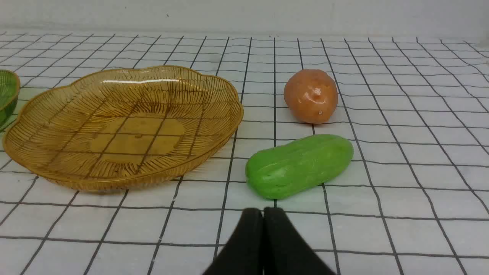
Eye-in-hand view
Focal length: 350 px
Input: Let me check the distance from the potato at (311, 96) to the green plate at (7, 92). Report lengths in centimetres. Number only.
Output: 37.9
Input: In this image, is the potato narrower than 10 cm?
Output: yes
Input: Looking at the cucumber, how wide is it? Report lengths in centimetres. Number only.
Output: 5.1
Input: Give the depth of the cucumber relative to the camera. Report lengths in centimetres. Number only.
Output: 32.2
